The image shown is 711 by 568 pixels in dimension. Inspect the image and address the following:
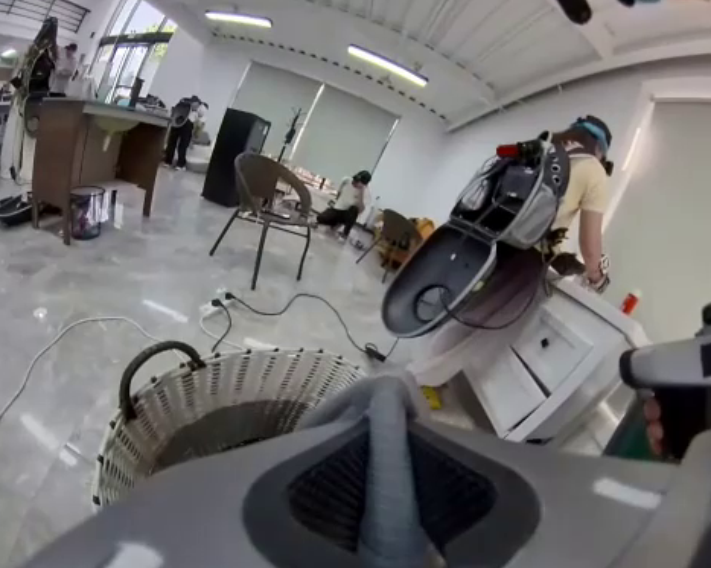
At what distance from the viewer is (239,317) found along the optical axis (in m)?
0.98

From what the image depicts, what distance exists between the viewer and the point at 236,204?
244.0cm

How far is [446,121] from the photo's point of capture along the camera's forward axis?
4.02 meters

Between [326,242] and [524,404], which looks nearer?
[524,404]

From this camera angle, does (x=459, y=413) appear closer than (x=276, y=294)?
Yes

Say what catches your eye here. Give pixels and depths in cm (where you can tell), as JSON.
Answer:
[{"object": "cloth", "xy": [384, 486]}, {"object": "basket", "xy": [236, 395], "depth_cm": 34.8}]

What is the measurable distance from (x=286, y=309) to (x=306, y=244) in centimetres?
47.1

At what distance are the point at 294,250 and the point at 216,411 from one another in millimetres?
1810

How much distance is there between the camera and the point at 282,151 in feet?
13.53

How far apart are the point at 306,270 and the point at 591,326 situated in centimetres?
168.9

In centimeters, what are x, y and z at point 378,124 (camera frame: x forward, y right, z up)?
(424.7, 40.7, 329.1)

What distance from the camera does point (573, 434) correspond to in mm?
575

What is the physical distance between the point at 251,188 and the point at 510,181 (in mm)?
1342

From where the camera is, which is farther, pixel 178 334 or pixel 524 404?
pixel 178 334

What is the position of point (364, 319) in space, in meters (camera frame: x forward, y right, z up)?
(1.436, 0.057, -0.222)

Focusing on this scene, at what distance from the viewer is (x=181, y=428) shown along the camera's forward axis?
281mm

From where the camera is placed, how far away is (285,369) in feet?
1.25

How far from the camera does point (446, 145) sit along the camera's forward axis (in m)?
4.20
